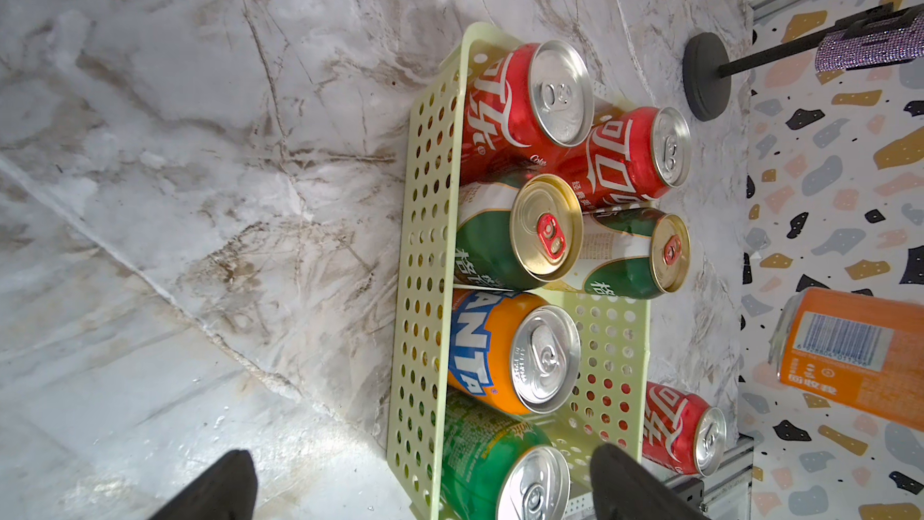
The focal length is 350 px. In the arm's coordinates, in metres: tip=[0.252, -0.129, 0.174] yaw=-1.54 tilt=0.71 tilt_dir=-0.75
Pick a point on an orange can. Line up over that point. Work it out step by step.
Orange can: at (515, 337)
Where the gripper would land: (297, 353)
Offset right in the picture ≈ 0.082 m
Offset up in the picture ≈ 0.018 m
Picture right, in the arm's axes = (cos(yaw), sin(yaw)) = (cos(-1.54), sin(-1.54)) = (0.031, -1.000)
Picture up, in the arm's axes = (-sin(yaw), cos(yaw)) = (1.000, 0.031)
Move = offset right × picture right + offset up × picture up = 0.082 × (0.031, -1.000) + 0.018 × (1.000, 0.031) = (0.021, -0.081) m
Goal = tip + move = (0.252, -0.129) + (0.021, -0.081) = (0.273, -0.210) m
Distance to move = √(0.021² + (-0.081)²) = 0.084 m
Lined up before moving (within 0.02 m)? 0.084 ≥ 0.02, so no
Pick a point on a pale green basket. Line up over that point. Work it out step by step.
Pale green basket: at (601, 415)
Where the gripper would land: (297, 353)
Offset right in the picture ≈ 0.258 m
Offset up in the picture ≈ -0.075 m
Picture right, in the arm's axes = (cos(yaw), sin(yaw)) = (cos(-1.54), sin(-1.54)) = (0.031, -1.000)
Picture up, in the arm's axes = (-sin(yaw), cos(yaw)) = (1.000, 0.031)
Move = offset right × picture right + offset up × picture up = 0.258 × (0.031, -1.000) + (-0.075) × (1.000, 0.031) = (-0.067, -0.260) m
Goal = tip + move = (0.252, -0.129) + (-0.067, -0.260) = (0.185, -0.389) m
Distance to move = √((-0.067)² + (-0.260)²) = 0.268 m
Lined up before moving (within 0.02 m)? 0.268 ≥ 0.02, so no
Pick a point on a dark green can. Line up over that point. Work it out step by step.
Dark green can: at (505, 471)
Where the gripper would land: (297, 353)
Offset right in the picture ≈ 0.080 m
Offset up in the picture ≈ -0.046 m
Picture right, in the arm's axes = (cos(yaw), sin(yaw)) = (cos(-1.54), sin(-1.54)) = (0.031, -1.000)
Picture up, in the arm's axes = (-sin(yaw), cos(yaw)) = (1.000, 0.031)
Move = offset right × picture right + offset up × picture up = 0.080 × (0.031, -1.000) + (-0.046) × (1.000, 0.031) = (-0.044, -0.081) m
Goal = tip + move = (0.252, -0.129) + (-0.044, -0.081) = (0.208, -0.210) m
Distance to move = √((-0.044)² + (-0.081)²) = 0.092 m
Lined up before moving (within 0.02 m)? 0.092 ≥ 0.02, so no
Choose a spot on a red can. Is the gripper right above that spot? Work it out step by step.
Red can: at (684, 432)
Where the gripper would land: (297, 353)
Offset right in the picture ≈ 0.288 m
Offset up in the picture ≈ -0.076 m
Picture right, in the arm's axes = (cos(yaw), sin(yaw)) = (cos(-1.54), sin(-1.54)) = (0.031, -1.000)
Picture up, in the arm's axes = (-sin(yaw), cos(yaw)) = (1.000, 0.031)
Move = offset right × picture right + offset up × picture up = 0.288 × (0.031, -1.000) + (-0.076) × (1.000, 0.031) = (-0.067, -0.290) m
Goal = tip + move = (0.252, -0.129) + (-0.067, -0.290) = (0.185, -0.419) m
Distance to move = √((-0.067)² + (-0.290)²) = 0.298 m
Lined up (within 0.02 m)? 0.298 ≥ 0.02, so no
